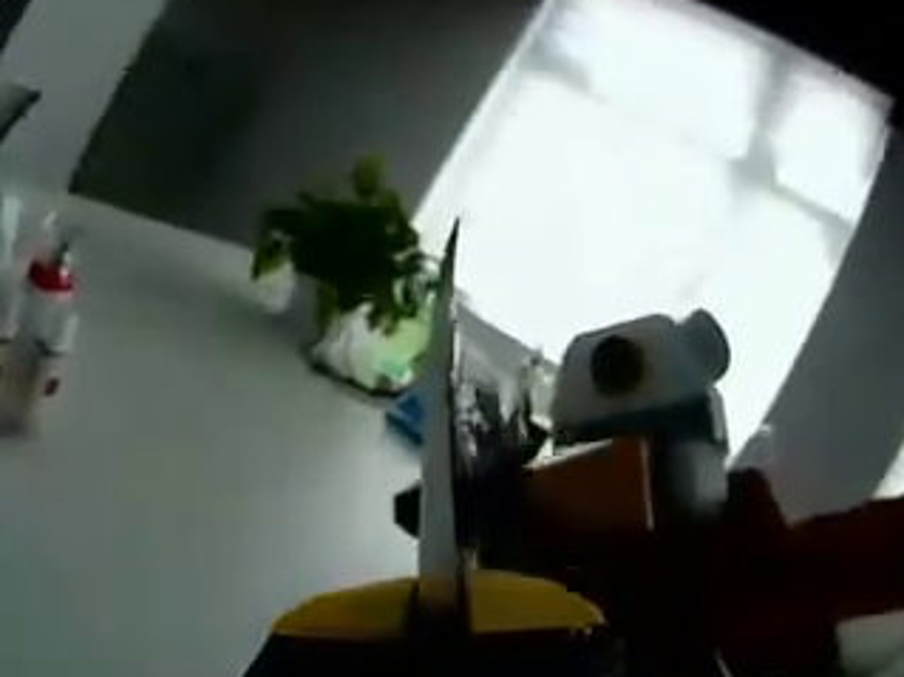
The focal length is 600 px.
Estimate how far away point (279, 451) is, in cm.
66.2
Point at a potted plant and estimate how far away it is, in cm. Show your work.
Location: (352, 247)
Endpoints: (304, 193), (374, 329)
Apparent size = √((374 - 304)² + (329 - 193)²) = 153 px
Real size ≈ 30.9 cm
Depth = focal length × real size / apparent size = 600 × 30.9 / 153 = 121.2 cm
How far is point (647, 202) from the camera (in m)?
2.476
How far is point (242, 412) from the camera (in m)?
0.711
